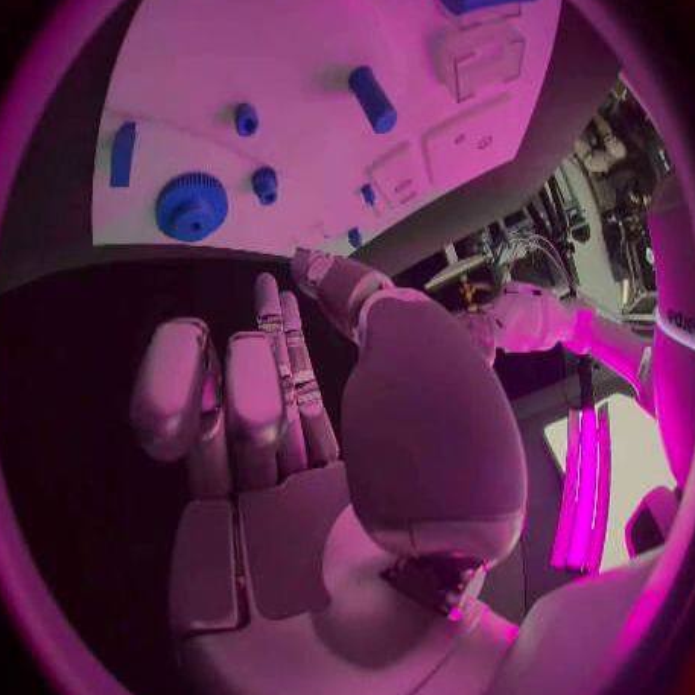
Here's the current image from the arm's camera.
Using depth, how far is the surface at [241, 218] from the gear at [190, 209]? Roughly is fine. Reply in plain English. ~67 millimetres
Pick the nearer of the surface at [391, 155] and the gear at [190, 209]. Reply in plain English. Looks like the gear at [190, 209].
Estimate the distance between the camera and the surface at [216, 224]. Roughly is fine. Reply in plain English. The depth is 144 millimetres.
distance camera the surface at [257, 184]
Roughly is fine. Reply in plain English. About 135 millimetres.
